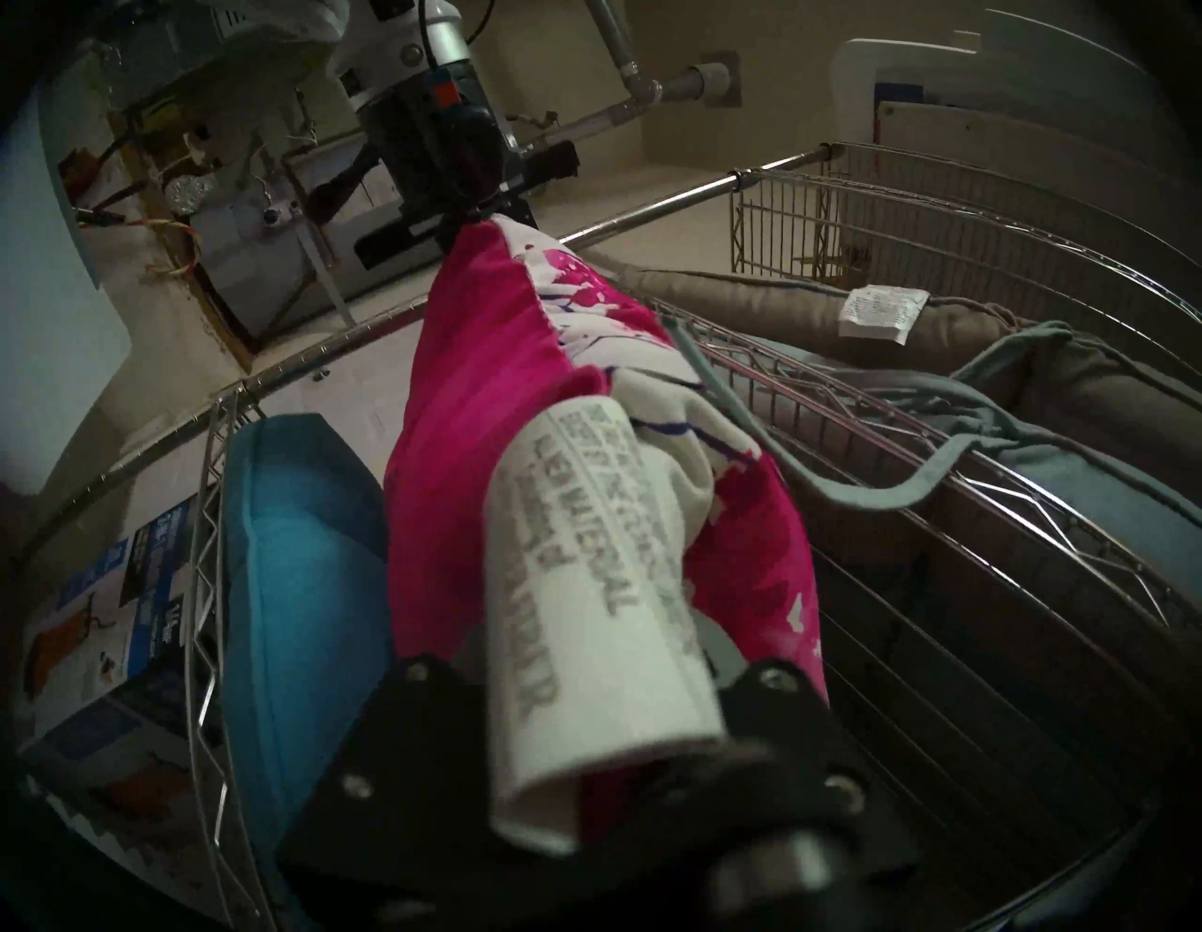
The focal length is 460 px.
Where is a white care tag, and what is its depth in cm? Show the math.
Position in the image: (878, 312)
Opposite edges: (842, 307), (917, 318)
Size in pixels = √((917 − 842)² + (318 − 307)²) = 76 px
Physical size ≈ 5.4 cm
Distance = focal length × physical size ÷ size in pixels = 460 × 5.4 ÷ 76 = 32.7 cm
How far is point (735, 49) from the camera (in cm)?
194.6
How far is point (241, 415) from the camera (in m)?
0.418
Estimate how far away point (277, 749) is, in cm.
15.1
